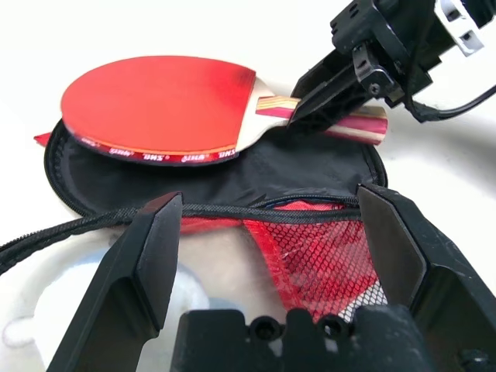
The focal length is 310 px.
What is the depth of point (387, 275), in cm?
9.5
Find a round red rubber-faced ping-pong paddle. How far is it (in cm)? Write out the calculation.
Location: (158, 105)
Opposite edges: (61, 110), (292, 110)
Apparent span = 292 - 61 = 231 px
Actual span ≈ 18.7 cm
Distance = focal length · actual span / apparent span = 310 · 18.7 / 231 = 25.1 cm
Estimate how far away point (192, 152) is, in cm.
23.0
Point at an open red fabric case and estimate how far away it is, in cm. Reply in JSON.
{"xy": [232, 174], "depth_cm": 25.4}
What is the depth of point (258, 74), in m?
0.338
